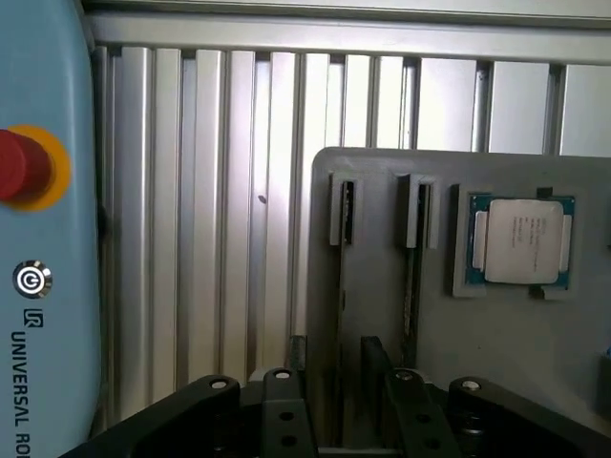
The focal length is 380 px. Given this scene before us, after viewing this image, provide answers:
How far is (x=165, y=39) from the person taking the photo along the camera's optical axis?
20.2 cm

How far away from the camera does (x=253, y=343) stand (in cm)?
21.5

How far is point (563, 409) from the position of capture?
20.6 cm

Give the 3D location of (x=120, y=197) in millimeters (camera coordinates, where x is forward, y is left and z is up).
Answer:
(208, 102, 20)

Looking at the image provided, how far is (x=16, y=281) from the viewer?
0.169 metres

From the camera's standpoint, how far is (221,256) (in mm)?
212

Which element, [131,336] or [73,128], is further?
[131,336]

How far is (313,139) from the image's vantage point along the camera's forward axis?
0.207 metres

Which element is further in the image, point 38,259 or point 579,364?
point 579,364

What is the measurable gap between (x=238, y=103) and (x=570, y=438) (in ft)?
0.640

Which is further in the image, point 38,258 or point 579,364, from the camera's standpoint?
point 579,364

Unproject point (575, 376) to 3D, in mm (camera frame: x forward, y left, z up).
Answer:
(205, -149, -79)

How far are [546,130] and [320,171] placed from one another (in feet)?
0.422

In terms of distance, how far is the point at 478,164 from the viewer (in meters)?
0.198

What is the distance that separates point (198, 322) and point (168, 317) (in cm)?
1.7

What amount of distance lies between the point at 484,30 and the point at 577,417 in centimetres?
22.1

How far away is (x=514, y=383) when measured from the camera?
0.205m

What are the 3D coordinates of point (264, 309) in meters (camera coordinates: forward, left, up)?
(0.212, 0.022, -0.043)

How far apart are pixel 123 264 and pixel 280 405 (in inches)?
6.07

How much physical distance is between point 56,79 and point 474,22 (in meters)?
0.212

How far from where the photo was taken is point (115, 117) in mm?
206
